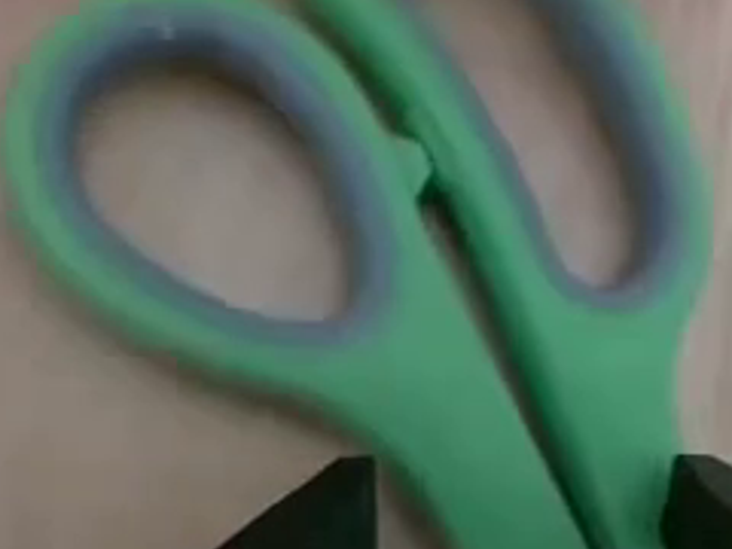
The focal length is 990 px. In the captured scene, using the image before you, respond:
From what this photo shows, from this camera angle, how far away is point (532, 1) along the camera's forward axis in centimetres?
11.9

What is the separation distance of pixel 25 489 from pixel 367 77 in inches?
2.25

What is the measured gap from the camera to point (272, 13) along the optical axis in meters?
0.11

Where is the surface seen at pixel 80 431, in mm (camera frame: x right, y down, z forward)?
(-29, 16, 103)

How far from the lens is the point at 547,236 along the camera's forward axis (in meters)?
0.11

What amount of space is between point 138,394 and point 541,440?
44 mm

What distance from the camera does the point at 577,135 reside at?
11.7cm

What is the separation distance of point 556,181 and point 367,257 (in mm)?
26

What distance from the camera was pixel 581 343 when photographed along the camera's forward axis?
4.19 inches

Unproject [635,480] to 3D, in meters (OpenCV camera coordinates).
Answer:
(0.030, 0.023, 0.105)

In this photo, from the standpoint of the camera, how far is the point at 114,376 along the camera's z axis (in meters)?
0.10

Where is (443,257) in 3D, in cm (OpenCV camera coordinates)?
(0.9, -0.2, 11.2)

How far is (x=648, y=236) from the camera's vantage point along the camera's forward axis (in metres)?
0.11

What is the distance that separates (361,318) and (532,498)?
2.6 cm

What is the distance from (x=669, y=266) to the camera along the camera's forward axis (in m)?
0.11

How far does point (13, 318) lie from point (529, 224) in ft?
0.18

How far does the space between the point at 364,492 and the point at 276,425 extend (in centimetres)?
1.5

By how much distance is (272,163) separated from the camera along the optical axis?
11.1 centimetres
